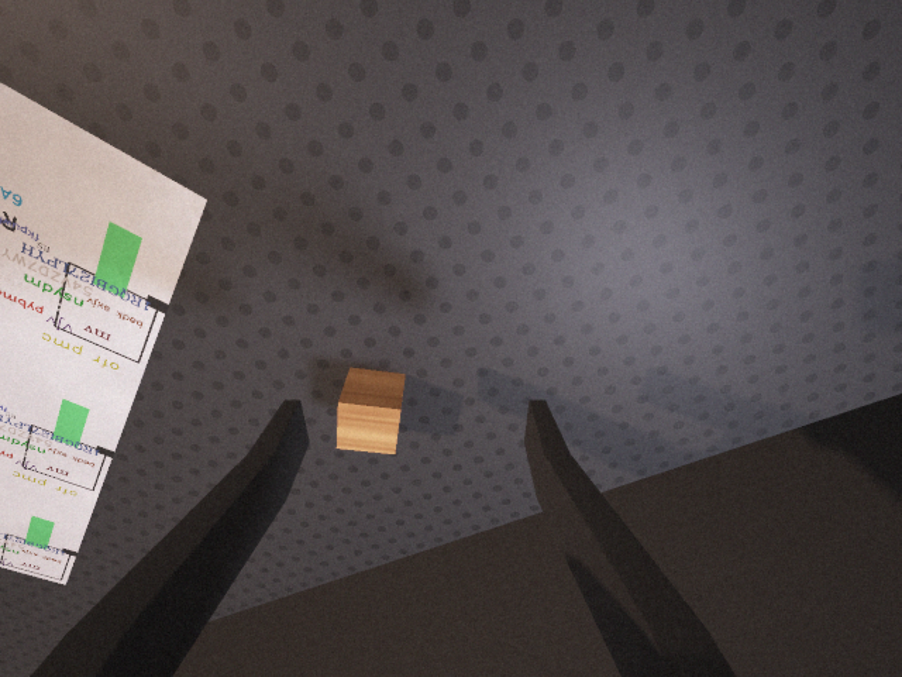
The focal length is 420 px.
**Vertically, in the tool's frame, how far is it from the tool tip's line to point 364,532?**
down by 5.6 inches

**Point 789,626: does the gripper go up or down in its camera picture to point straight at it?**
down

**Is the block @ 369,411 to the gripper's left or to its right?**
left

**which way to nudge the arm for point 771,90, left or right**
right

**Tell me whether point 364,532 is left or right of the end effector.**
left

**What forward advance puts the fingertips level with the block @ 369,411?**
about 1.4 inches

